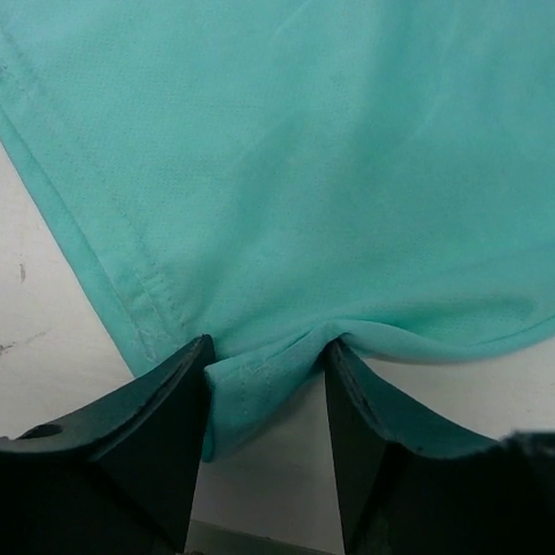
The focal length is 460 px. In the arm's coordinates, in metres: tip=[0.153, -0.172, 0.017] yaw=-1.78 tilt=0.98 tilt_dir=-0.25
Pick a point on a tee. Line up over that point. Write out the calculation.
Tee: at (378, 150)
Where the gripper would land: (267, 335)
Offset right in the picture ≈ 0.037 m
Offset up in the picture ≈ 0.061 m
Picture right, in the arm's axes = (cos(yaw), sin(yaw)) = (cos(-1.78), sin(-1.78)) = (-0.208, -0.978)
Picture up, in the arm's axes = (-sin(yaw), cos(yaw)) = (0.978, -0.208)
Move = offset right × picture right + offset up × picture up = 0.037 × (-0.208, -0.978) + 0.061 × (0.978, -0.208) = (0.052, -0.049) m
New position = tip + move = (0.153, -0.172) + (0.052, -0.049) = (0.205, -0.221) m
Length of the move = √(0.052² + (-0.049)²) = 0.071 m
Already lined up (within 0.02 m)? 0.071 ≥ 0.02, so no
